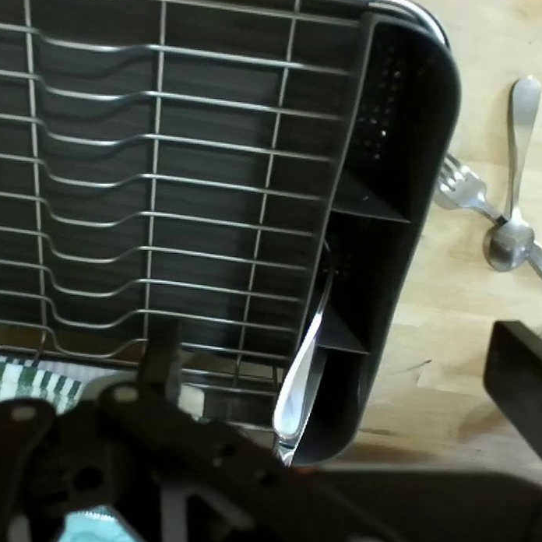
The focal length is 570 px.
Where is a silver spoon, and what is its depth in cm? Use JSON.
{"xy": [508, 241], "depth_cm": 48.4}
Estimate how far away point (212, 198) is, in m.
0.438
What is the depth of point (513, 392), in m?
0.144
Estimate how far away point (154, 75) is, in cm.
39.6
